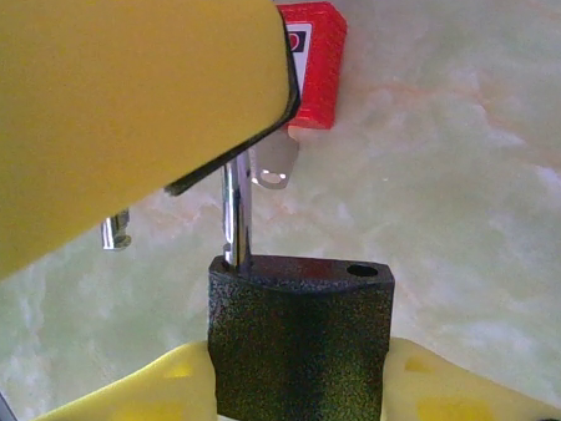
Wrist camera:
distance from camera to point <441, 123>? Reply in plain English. Relative to the camera, point <441, 123> sits at a depth of 17.3 centimeters.
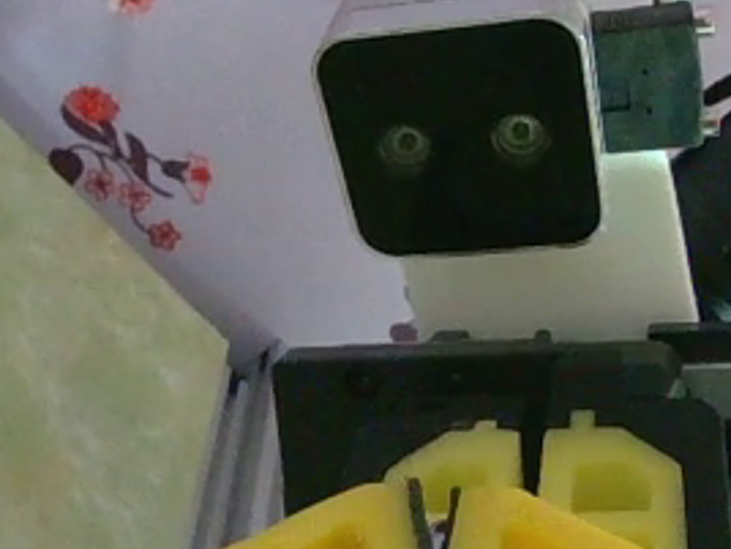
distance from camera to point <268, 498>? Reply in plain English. Relative to the camera, point <268, 498> sits at a depth of 59.7 centimeters.
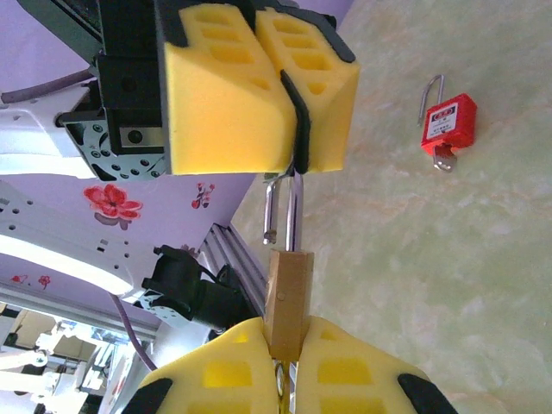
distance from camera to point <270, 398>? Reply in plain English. Relative to the camera, point <270, 398> sits at a depth of 5.9 centimeters.
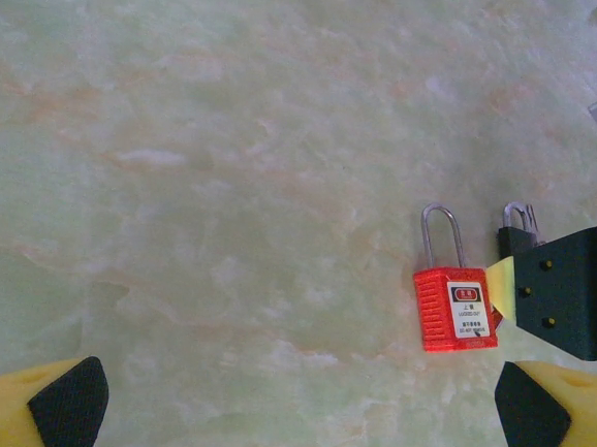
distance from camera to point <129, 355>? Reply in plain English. Relative to the camera, point <129, 355> sits at a depth of 15.8 centimeters.
